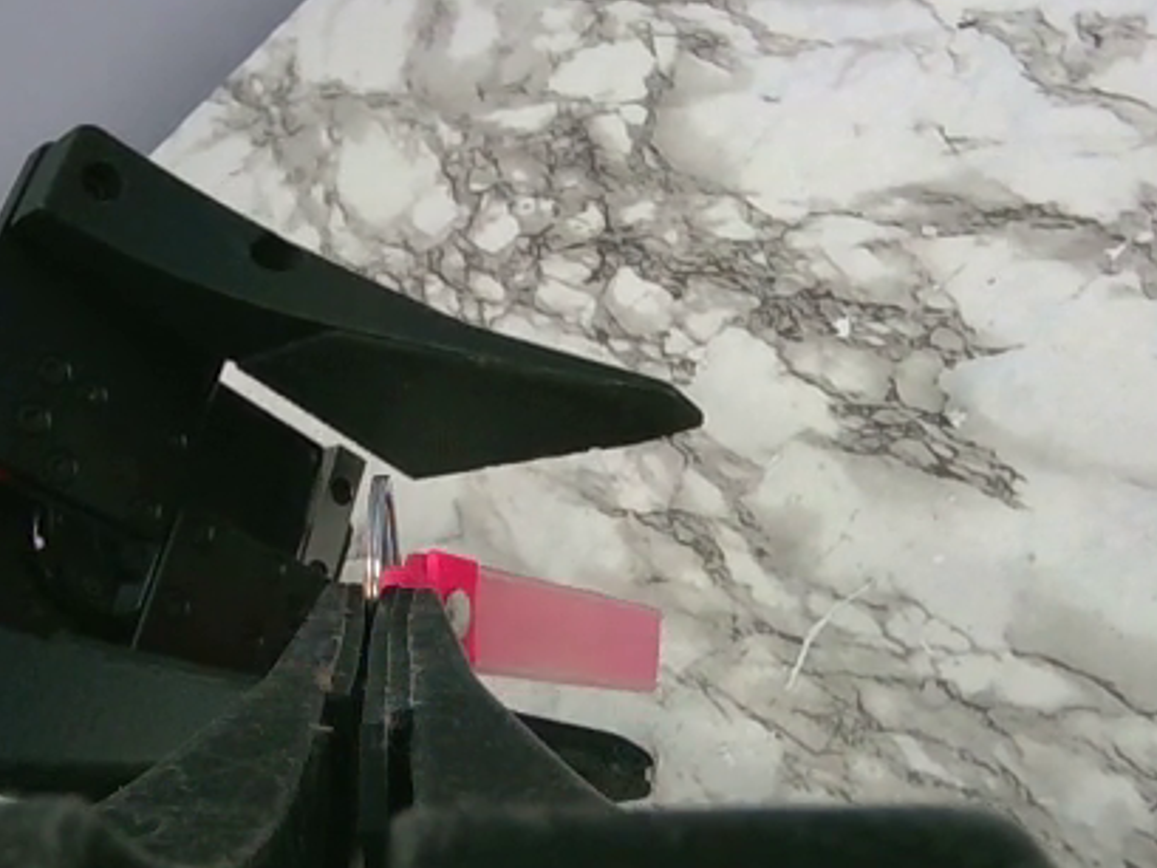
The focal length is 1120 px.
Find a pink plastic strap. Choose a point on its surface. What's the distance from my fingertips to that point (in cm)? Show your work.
Where the fingertips would meet: pixel (378, 606), depth ≈ 14.9 cm
Pink plastic strap: pixel (521, 626), depth ≈ 18.0 cm
Ahead = object depth - fingertip depth = 18.0 - 14.9 = 3.1 cm
Right of the fingertips ≈ 2.2 cm
Down from the fingertips ≈ 0.7 cm
Straight-line distance = √(ahead² + right² + down²) = √(3.1² + 2.2² + 0.7²) = 3.9 cm
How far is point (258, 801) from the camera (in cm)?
7.8
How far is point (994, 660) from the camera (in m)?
0.31
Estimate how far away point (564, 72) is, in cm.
54.1
